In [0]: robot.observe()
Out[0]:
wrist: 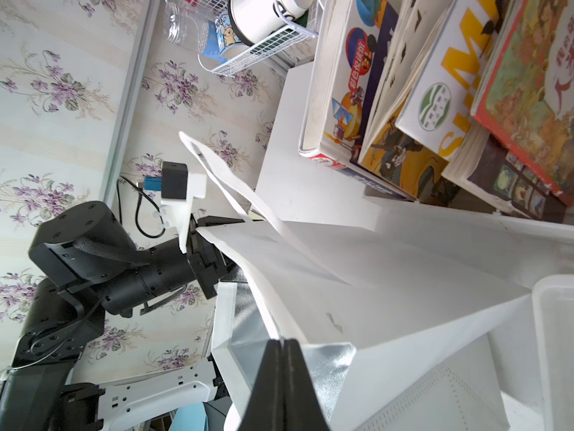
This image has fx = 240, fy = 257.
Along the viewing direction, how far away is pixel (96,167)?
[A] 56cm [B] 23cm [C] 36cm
[A] 56cm
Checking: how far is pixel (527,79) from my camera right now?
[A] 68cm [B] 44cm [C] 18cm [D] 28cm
[C] 18cm
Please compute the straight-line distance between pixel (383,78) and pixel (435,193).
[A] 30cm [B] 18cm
[B] 18cm
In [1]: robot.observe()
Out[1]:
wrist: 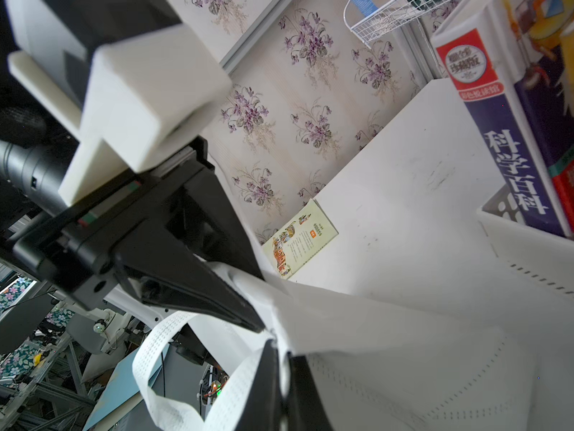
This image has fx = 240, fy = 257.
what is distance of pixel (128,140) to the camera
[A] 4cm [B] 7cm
[B] 7cm
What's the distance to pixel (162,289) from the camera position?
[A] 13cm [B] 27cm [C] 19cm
[A] 13cm
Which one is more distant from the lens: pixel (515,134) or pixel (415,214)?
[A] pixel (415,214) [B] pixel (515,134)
[A] pixel (415,214)
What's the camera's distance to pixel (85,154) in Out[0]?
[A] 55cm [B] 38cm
[A] 55cm
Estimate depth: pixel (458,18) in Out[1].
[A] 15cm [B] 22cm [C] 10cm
[A] 15cm
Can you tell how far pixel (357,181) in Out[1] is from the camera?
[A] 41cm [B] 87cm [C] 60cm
[C] 60cm
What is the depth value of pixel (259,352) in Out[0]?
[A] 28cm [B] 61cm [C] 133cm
[A] 28cm
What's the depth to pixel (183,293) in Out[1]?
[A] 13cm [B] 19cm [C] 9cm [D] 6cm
[A] 13cm
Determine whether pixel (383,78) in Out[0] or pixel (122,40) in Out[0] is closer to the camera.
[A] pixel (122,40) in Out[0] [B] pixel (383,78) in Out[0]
[B] pixel (383,78) in Out[0]
